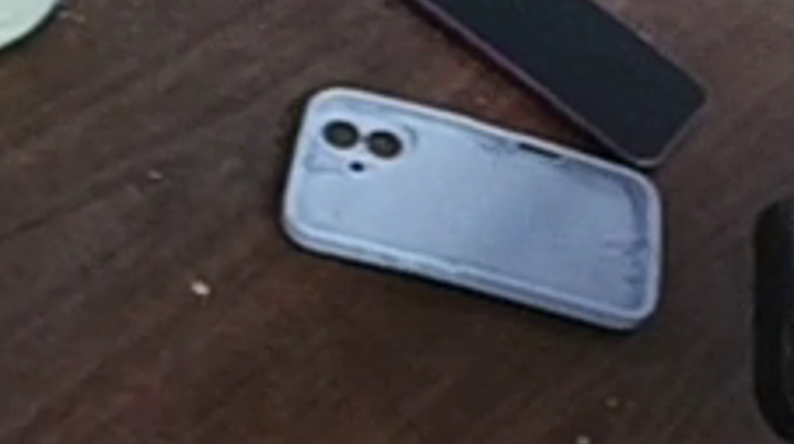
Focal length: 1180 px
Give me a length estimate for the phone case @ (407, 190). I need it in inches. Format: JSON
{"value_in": 6.1}
